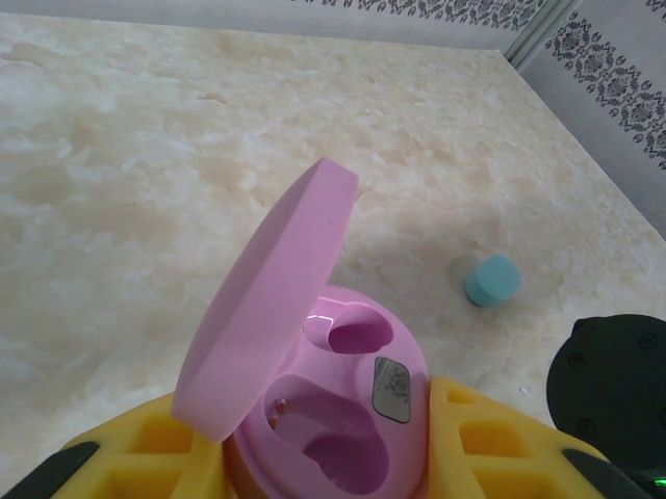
(1) Report the depth difference of point [198, 290] with respect to point [452, 391].
Solution: 21.3 cm
(2) Report the depth difference of point [363, 124] with respect to the pink charging case at [359, 411].
Solution: 39.9 cm
(3) Report the depth difference of point [88, 419] with respect to point [190, 444].
Solution: 16.1 cm
(4) How far from the camera would you say point [436, 271] is?
Solution: 39.8 cm
(5) In three-dimensional space, how far apart are the pink charging case at [359, 411] and point [363, 124]?
Solution: 44.0 cm
